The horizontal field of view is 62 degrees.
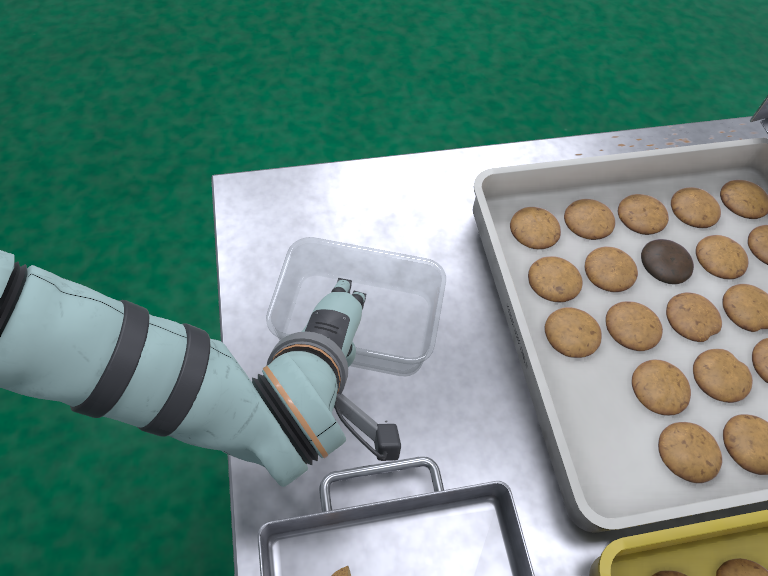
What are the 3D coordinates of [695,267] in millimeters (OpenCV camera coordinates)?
(393, -26, 811)

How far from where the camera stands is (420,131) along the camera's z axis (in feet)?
6.530

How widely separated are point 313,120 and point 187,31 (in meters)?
0.602

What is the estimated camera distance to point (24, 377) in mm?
345

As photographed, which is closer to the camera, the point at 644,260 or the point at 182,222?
the point at 644,260

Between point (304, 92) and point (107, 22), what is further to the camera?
point (107, 22)

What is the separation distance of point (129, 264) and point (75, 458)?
0.516m

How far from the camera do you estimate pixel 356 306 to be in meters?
0.580

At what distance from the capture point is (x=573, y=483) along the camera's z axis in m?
0.613

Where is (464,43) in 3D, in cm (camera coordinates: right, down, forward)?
(27.7, -84.1, 221.3)

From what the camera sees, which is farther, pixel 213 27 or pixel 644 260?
pixel 213 27

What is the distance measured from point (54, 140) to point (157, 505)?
1.157 meters

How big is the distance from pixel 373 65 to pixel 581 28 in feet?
2.528

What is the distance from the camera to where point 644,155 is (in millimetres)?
837

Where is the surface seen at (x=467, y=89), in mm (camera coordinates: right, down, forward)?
(272, -647, 2096)

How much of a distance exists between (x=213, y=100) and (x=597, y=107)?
4.024 ft

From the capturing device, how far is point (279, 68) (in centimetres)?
211.1

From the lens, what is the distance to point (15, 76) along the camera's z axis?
2.043 m

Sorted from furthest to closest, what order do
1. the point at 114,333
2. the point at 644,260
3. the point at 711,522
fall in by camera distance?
the point at 644,260 > the point at 711,522 > the point at 114,333

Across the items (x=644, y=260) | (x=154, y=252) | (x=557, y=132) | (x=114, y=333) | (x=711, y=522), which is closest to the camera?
(x=114, y=333)

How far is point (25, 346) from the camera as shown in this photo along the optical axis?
0.334 metres

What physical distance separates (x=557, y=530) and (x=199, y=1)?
221.6cm

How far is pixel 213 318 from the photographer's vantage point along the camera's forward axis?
1.626 m
